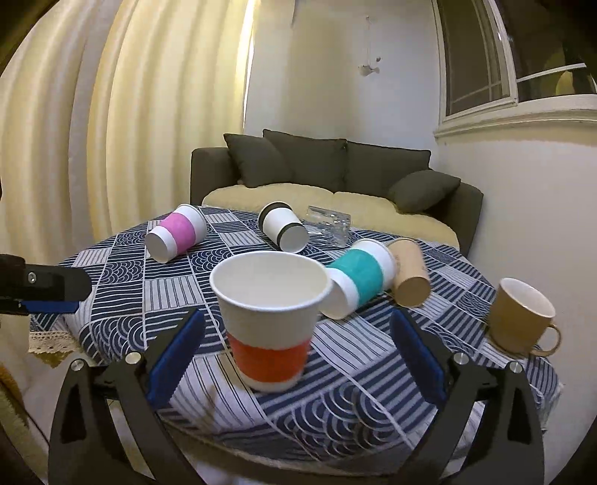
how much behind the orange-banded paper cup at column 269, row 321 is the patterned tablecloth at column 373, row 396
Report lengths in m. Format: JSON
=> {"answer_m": 0.032}
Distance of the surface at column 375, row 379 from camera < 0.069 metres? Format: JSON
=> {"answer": false}
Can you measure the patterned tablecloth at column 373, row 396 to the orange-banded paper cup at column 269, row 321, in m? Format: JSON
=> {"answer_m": 0.111}
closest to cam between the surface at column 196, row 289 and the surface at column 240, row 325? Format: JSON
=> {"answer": "surface at column 240, row 325"}
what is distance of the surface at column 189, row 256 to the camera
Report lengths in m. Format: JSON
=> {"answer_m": 0.344}
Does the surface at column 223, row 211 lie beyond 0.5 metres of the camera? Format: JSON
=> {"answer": true}
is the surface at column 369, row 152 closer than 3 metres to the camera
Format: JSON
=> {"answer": true}
